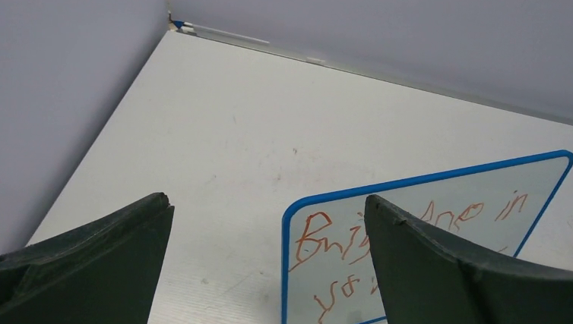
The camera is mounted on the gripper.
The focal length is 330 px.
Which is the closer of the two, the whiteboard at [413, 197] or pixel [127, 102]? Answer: Checking the whiteboard at [413, 197] against pixel [127, 102], the one with less depth is the whiteboard at [413, 197].
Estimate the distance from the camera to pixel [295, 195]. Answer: The photo places pixel [295, 195] at a depth of 49.2 cm.
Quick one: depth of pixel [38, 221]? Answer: Judging by eye, pixel [38, 221] is 43.1 cm from the camera.
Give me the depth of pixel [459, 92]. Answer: In camera coordinates, pixel [459, 92] has a depth of 70.0 cm.
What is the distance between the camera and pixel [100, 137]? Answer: In camera coordinates, pixel [100, 137] has a depth of 50.1 cm.
